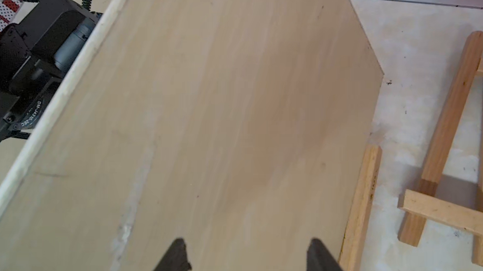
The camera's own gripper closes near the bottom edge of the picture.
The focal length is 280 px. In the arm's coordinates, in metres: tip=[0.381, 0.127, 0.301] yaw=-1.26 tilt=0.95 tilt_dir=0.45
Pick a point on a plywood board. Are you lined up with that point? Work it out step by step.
Plywood board: at (199, 136)
Spot straight below the gripper: (275, 255)
Gap right in the image ≈ -0.030 m
Gap up in the image ≈ 0.054 m
Image right, in the arm's axes = (cos(yaw), sin(yaw)) = (cos(-1.26), sin(-1.26)) = (0.306, -0.952)
Image up, in the arm's axes = (-sin(yaw), cos(yaw)) = (0.952, 0.306)
Move = gap right * image right + gap up * image up = -0.030 * (0.306, -0.952) + 0.054 * (0.952, 0.306) = (0.042, 0.045) m
Goal = tip + move = (0.381, 0.127) + (0.042, 0.045) = (0.423, 0.172) m
Distance to move = sqrt(0.042^2 + 0.045^2) = 0.062 m
Lined up (within 0.02 m)? 0.062 >= 0.02, so no
